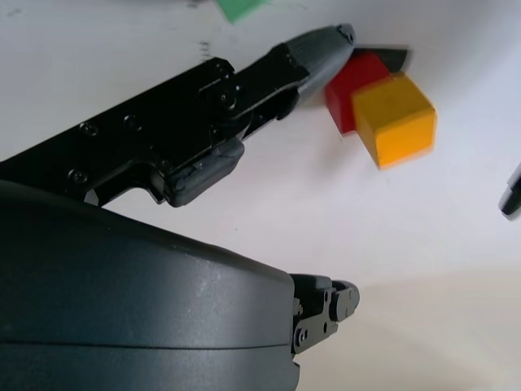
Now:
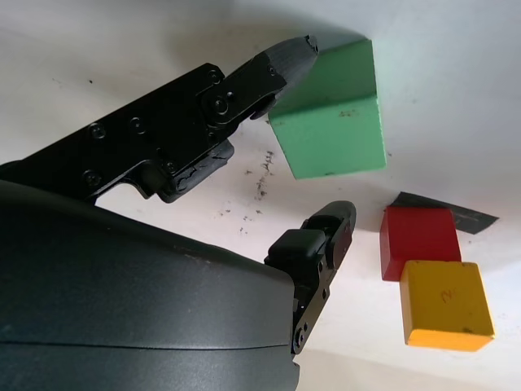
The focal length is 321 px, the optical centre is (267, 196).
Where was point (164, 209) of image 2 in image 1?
hidden
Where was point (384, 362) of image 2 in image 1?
[382, 266]
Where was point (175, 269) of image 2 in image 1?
on the gripper
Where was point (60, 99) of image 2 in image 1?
out of view
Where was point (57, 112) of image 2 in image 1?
[0, 65]
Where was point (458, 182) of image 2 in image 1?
[366, 21]
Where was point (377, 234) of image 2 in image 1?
[324, 108]
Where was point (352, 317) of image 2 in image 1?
[337, 221]
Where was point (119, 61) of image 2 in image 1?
out of view
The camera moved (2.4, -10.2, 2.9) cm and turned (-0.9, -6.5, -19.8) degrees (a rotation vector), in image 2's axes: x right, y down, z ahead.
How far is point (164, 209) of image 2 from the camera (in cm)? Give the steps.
Match in image 1: hidden, so can't triangulate
Depth ≈ 31.8 cm
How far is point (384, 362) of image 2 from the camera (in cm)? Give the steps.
Match in image 1: (382, 266)
Lens distortion: small
With the camera's turn undone = (382, 266) rotated by (0.9, 6.5, 19.8) degrees = (392, 306)
Parallax in y = 306 − 362 = -56 px
Pixels from centre = 306 − 196 = 110 px
Depth = (focal length × move down − pixels from centre × move ahead) / parallax = (321 × (-10.2) − 110 × 2.9) / (-56) = (-3274.2 − 319) / (-56) = -3593.2 / (-56) = 64.2 cm
